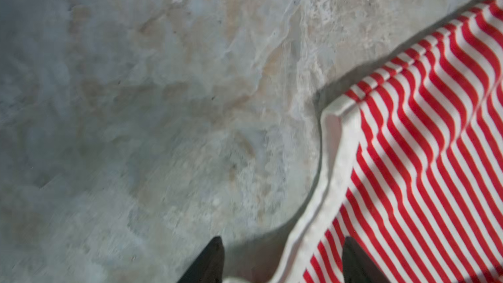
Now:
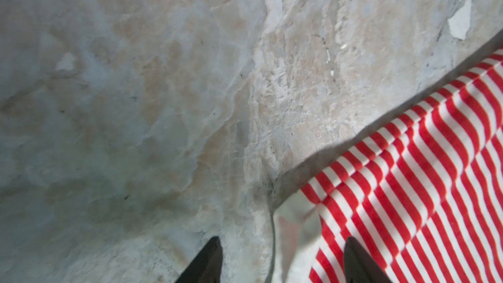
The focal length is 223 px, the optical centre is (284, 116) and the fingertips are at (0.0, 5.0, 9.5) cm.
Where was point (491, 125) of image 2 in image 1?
out of view
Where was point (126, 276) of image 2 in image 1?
[211, 161]
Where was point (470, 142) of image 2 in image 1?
[502, 52]
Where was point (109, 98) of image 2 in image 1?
[203, 22]
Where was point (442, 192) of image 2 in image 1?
[475, 100]
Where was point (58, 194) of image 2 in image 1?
[170, 92]
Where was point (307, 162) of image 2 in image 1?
[347, 76]
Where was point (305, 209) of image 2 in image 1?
[347, 105]
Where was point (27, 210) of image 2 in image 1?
[151, 103]
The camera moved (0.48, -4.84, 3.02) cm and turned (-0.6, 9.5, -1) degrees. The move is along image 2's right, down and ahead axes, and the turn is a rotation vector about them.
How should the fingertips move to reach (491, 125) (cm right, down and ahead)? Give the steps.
Same point in image 1: out of view, so can't triangulate
Depth ≈ 13.0 cm
Right of the camera = (x - centre x) · depth / focal length = (491 - 284) · 13.0 / 223 = 12.1 cm
Down from the camera = (y - centre y) · depth / focal length = (125 - 116) · 13.0 / 223 = 0.5 cm
From the fingertips = (right, down, depth) - fingertips = (12.1, 0.5, 13.0) - (0.0, 5.0, 9.5) = (12.1, -4.5, 3.5) cm
Would the fingertips close on that exact spot? no
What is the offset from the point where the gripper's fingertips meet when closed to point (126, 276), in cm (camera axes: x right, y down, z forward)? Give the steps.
Same point in image 1: (211, 161)
Lens distortion: small
With the camera's turn undone = (211, 161) rotated by (0.6, -9.5, 1) degrees = (167, 160)
Disparity in y = 160 - 276 = -116 px
Pixels from centre = 160 - 116 = 44 px
Depth = (focal length · move down - pixels from centre · move ahead) / disparity = (223 · (-4.84) - 44 · 3.02) / (-116) = (-1079.32 - 132.88) / (-116) = -1212.2 / (-116) = 10.5 cm
Right of the camera ≈ -7.5 cm
Down from the camera ≈ 7.1 cm
From the fingertips = (right, down, depth) - fingertips = (-7.5, 7.1, 10.5) - (0.0, 5.0, 9.5) = (-7.5, 2.1, 1.0) cm
Would the fingertips close on that exact spot? no
